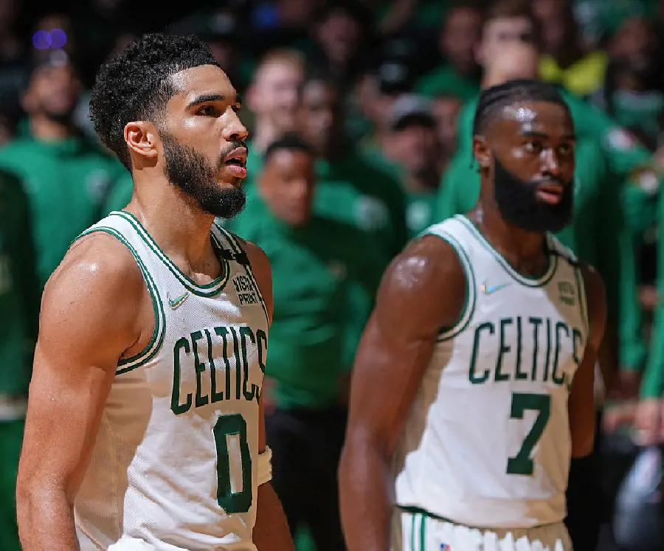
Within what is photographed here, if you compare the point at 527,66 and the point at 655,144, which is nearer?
the point at 527,66

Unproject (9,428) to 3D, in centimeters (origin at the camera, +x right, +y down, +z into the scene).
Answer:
(-156, 74, 1233)

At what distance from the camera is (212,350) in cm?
605

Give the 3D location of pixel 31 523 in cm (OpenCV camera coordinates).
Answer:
(-65, 54, 553)

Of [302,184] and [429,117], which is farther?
[429,117]

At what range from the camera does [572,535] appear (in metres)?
10.6

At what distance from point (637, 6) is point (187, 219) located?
1442cm

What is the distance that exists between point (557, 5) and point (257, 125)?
2835 millimetres

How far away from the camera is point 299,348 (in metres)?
12.1

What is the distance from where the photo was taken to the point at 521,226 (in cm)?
838

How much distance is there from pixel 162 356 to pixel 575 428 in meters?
3.25

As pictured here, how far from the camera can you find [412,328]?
7.96 metres

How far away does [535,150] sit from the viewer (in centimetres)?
842

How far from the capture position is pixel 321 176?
522 inches

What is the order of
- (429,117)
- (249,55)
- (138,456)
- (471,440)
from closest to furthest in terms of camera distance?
(138,456), (471,440), (429,117), (249,55)

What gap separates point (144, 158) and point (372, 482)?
2206 mm

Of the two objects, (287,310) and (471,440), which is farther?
(287,310)

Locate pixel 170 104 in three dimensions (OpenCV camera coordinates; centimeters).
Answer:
(-38, -41, 608)

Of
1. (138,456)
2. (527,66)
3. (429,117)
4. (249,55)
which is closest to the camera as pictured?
(138,456)

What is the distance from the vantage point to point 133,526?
5910 mm

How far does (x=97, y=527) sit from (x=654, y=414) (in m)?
5.55

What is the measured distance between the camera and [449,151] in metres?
15.7

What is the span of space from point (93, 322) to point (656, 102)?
35.6ft
